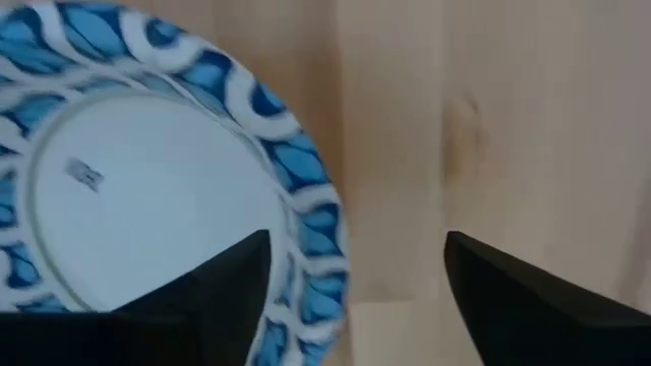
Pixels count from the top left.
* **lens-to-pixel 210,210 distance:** 0.159 m
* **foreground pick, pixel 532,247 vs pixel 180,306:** Pixel 180,306
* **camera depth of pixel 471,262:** 0.087 m
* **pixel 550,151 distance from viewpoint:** 0.141 m
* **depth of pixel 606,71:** 0.130 m
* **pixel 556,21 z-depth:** 0.126 m
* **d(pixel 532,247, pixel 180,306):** 0.157 m
